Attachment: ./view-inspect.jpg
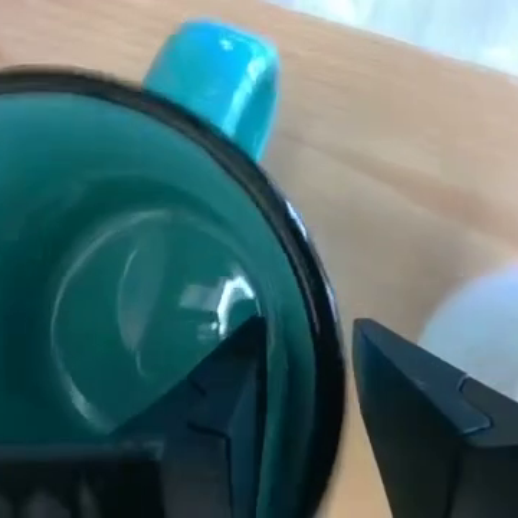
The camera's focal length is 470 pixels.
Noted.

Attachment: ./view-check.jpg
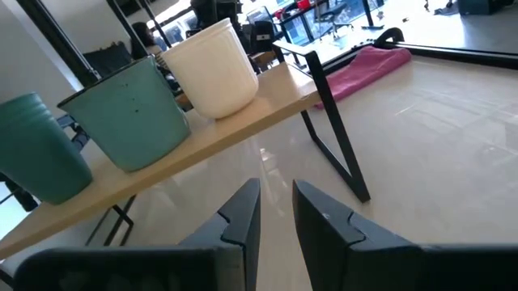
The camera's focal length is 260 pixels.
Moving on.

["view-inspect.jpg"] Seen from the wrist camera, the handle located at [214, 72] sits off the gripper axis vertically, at six centimetres up.
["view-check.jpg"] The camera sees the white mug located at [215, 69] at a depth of twenty-seven centimetres.
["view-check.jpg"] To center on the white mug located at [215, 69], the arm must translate left.
